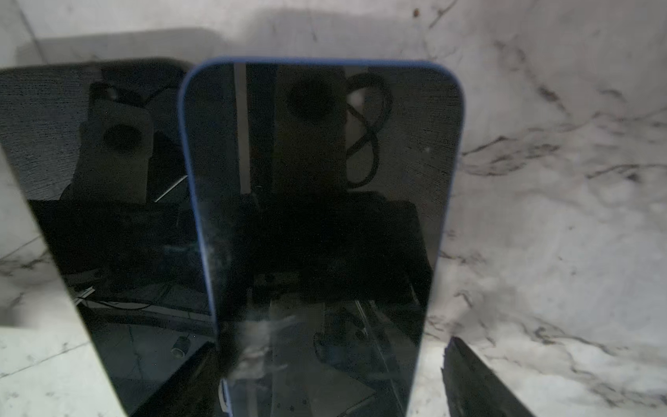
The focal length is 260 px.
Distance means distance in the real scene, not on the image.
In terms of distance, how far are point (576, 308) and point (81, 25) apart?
180mm

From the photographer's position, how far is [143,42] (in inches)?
2.93

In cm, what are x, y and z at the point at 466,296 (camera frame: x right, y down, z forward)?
(4.7, 2.9, 9.6)

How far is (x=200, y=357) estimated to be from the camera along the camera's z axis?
0.273 feet

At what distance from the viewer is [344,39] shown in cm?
7.2

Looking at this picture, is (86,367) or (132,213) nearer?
(132,213)

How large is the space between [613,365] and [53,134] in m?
0.20

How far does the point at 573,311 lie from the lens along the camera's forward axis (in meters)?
0.10

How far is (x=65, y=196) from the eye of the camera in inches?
3.19

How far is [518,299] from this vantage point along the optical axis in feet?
0.31

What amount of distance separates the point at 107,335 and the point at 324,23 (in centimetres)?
13.2

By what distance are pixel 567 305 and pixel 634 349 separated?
0.03 metres

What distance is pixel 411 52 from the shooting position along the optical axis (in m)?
0.07

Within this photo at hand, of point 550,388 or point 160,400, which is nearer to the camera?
point 160,400

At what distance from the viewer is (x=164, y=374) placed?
106 mm

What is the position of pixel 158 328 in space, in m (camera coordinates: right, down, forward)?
(-0.067, 0.043, 0.097)

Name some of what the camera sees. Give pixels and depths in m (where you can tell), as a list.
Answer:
- desk (588, 227): 0.086 m
- blue-edged phone (315, 187)

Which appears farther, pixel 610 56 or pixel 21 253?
pixel 21 253
